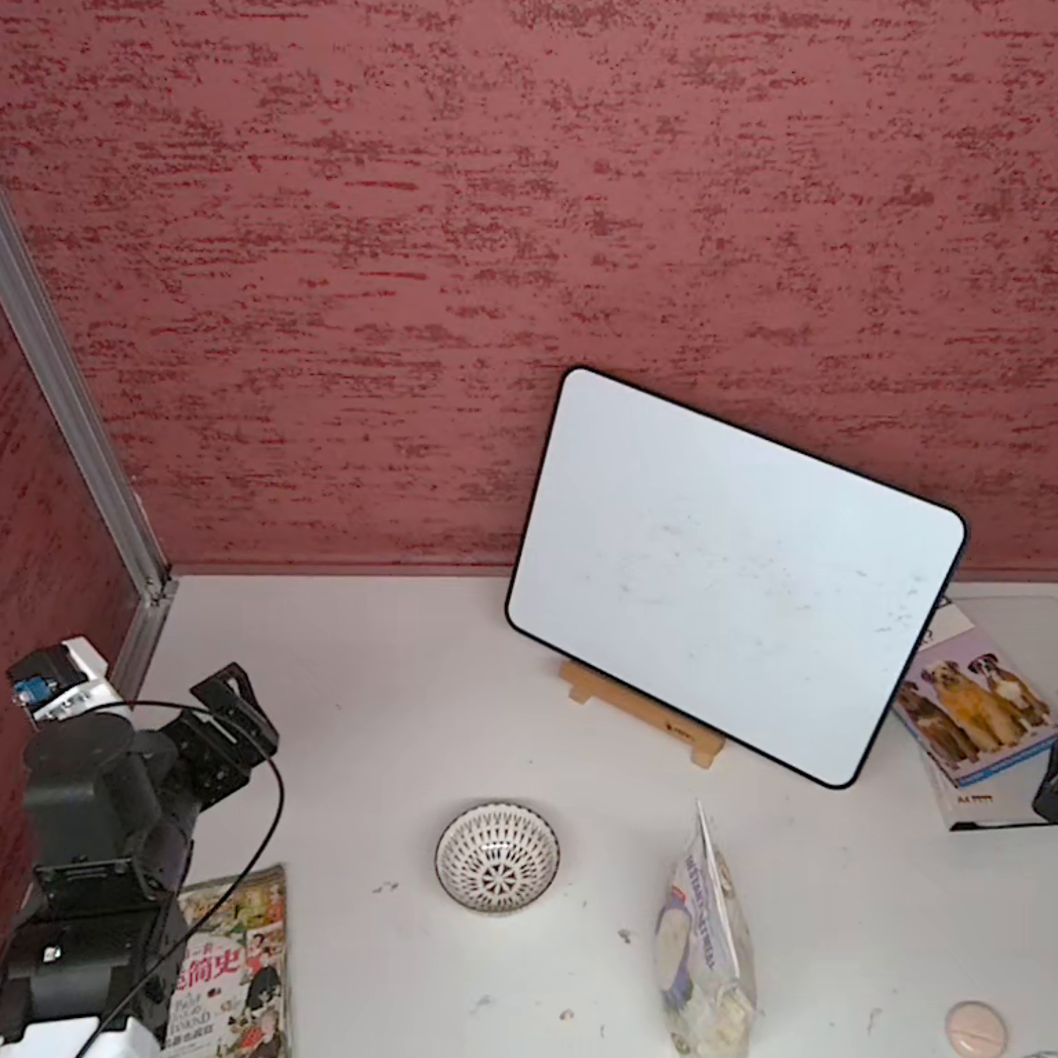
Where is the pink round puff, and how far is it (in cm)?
(977, 1032), 86.5 cm
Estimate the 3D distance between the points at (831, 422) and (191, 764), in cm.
77.0
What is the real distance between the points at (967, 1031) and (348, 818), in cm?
59.4
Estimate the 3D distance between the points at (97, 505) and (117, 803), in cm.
73.5
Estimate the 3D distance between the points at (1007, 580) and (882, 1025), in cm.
63.3
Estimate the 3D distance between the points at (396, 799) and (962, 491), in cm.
74.1
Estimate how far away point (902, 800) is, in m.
1.038
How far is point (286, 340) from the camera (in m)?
1.021
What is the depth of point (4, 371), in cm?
97.7
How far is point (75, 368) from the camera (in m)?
1.042
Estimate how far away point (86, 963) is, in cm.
50.6
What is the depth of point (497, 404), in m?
1.082
